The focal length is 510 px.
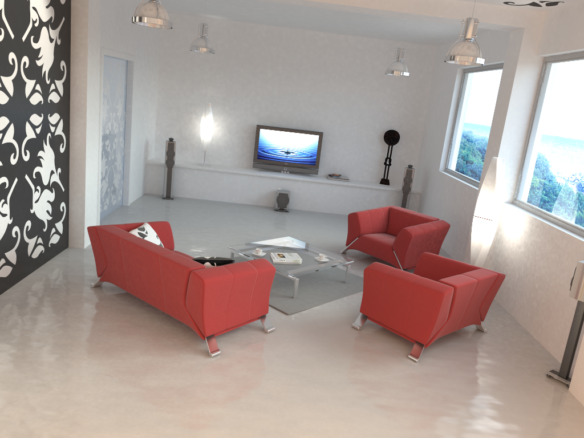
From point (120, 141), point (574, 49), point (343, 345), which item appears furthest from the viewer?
point (120, 141)

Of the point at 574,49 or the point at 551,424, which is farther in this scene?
the point at 574,49

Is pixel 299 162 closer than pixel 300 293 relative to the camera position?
No

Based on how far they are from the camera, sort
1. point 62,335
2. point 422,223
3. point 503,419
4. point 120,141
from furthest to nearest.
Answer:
point 120,141 → point 422,223 → point 62,335 → point 503,419

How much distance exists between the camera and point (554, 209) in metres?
5.54

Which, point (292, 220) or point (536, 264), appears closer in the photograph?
point (536, 264)

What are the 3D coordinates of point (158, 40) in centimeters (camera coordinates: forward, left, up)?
(987, 261, 348)

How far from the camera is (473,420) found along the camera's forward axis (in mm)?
3822

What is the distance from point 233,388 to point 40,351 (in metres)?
1.60

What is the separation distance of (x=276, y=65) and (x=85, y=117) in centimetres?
493

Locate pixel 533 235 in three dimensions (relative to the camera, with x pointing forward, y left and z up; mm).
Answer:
(5665, -2706, -182)

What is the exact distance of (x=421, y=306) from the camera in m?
4.62

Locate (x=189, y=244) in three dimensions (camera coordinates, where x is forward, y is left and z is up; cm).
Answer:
(722, 147, -36)

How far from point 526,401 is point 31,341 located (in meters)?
4.12

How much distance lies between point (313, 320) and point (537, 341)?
7.81ft

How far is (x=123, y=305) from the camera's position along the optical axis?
5052mm

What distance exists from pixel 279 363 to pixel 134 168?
597cm

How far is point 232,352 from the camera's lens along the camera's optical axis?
4.40 m

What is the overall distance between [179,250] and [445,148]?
5.11 m

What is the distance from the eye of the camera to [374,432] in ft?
11.6

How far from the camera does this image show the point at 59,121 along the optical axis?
5.86 metres

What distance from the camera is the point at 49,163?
5736mm

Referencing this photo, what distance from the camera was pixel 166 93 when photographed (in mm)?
10252
